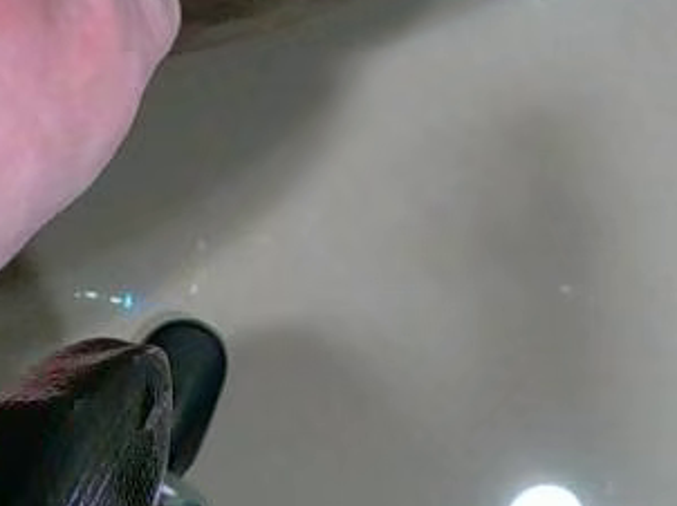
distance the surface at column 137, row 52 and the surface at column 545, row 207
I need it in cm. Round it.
approx. 43 cm

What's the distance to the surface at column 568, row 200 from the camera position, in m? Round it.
approx. 0.67 m

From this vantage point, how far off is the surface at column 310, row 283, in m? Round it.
approx. 0.65 m

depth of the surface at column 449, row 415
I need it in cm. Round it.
approx. 66 cm

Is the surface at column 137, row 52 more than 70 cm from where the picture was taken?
no

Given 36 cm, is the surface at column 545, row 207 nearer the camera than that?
no

